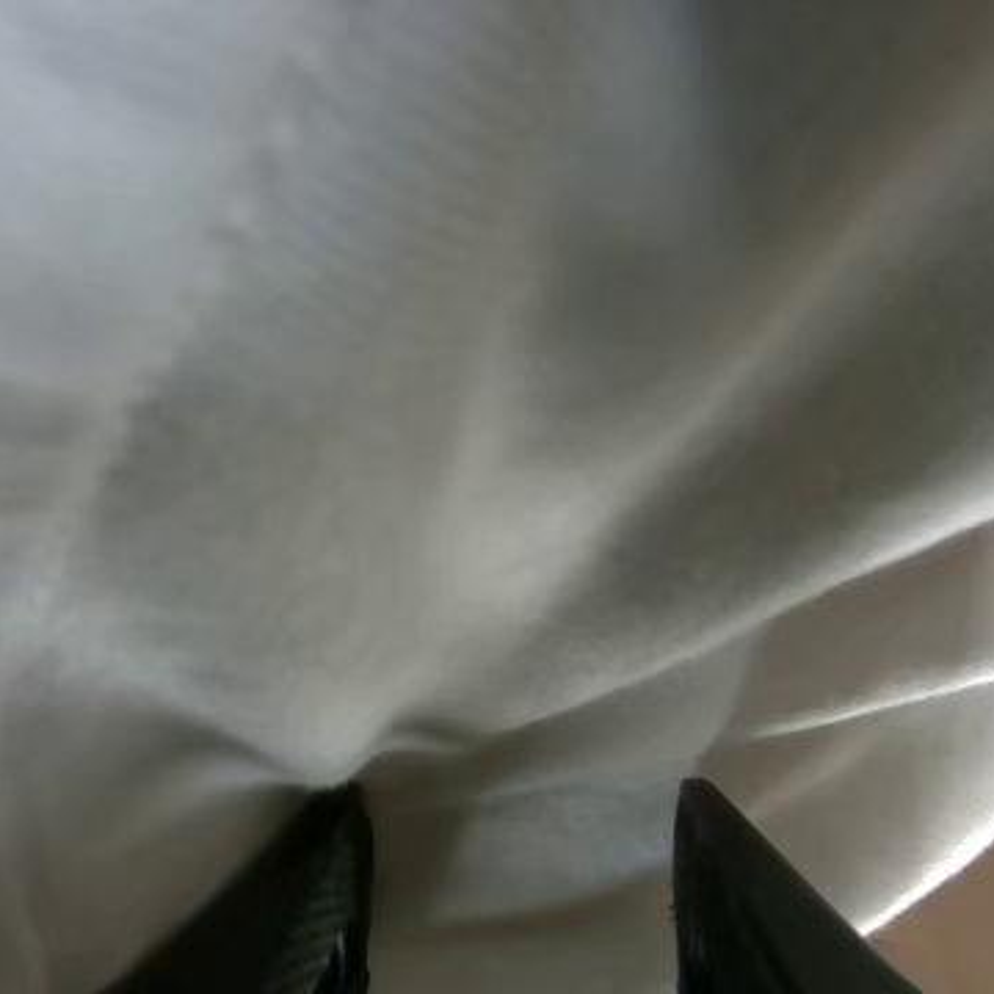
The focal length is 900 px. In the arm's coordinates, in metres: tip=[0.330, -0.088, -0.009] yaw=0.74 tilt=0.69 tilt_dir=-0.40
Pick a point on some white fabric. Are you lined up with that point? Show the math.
White fabric: pixel (484, 401)
Spot straight below the gripper: (503, 772)
Error right in the image ≈ 0.005 m (as if seen from straight overhead; perspective puts the point's pixel left of the landing spot)
Error up in the image ≈ 0.043 m
Image right, in the arm's axes = (cos(yaw), sin(yaw)) = (cos(0.74), sin(0.74)) = (0.738, 0.674)
Image up, in the arm's axes = (-sin(yaw), cos(yaw)) = (-0.674, 0.738)
Move = error right * image right + error up * image up = 0.005 * (0.738, 0.674) + 0.043 * (-0.674, 0.738) = (-0.025, 0.035) m
Target = tip + move = (0.330, -0.088) + (-0.025, 0.035) = (0.305, -0.053) m
Length of the move = sqrt((-0.025)^2 + 0.035^2) = 0.043 m
Lined up (within 0.02 m)? 0.043 >= 0.02, so no
